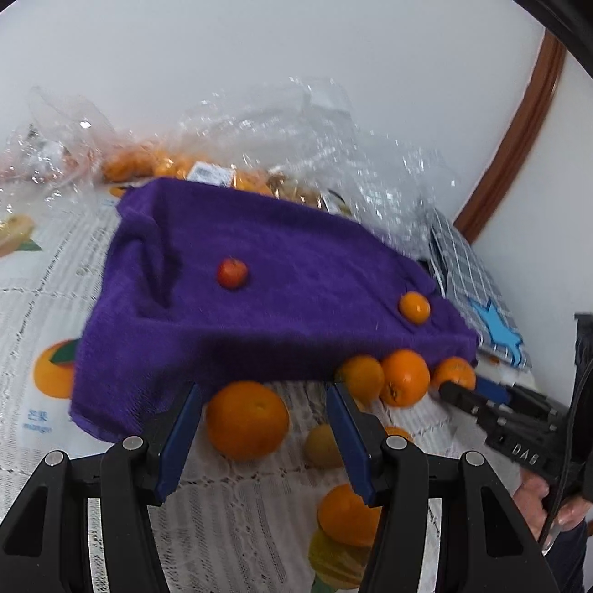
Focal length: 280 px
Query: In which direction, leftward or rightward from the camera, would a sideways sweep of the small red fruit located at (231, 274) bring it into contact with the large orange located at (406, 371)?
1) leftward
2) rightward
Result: 2) rightward
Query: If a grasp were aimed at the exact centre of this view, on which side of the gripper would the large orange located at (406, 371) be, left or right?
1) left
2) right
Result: 2) right
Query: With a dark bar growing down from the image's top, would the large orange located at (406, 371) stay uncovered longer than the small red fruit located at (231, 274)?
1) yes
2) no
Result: 1) yes
